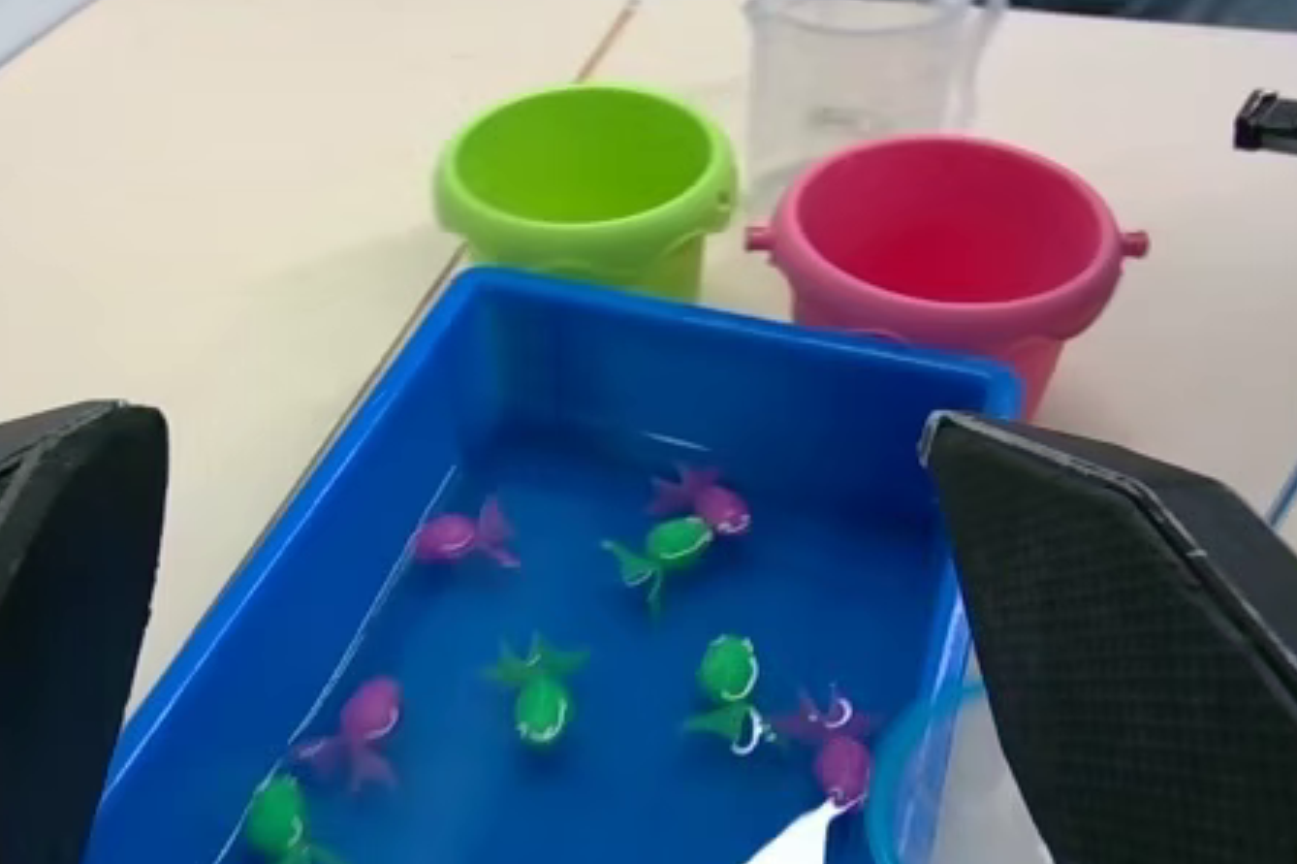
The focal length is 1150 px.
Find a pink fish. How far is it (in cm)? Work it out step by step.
Pixel: (370, 714)
Edges: (340, 717), (395, 774)
Span in pixels = √((395 - 340)² + (774 - 717)²) = 79 px
Real span ≈ 2.4 cm
Depth = focal length · real span / span in pixels = 1150 · 2.4 / 79 = 34.9 cm
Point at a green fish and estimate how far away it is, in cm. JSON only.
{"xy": [274, 816], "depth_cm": 33.3}
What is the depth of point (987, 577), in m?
0.09
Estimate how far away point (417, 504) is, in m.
0.40
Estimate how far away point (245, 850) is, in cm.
33.2
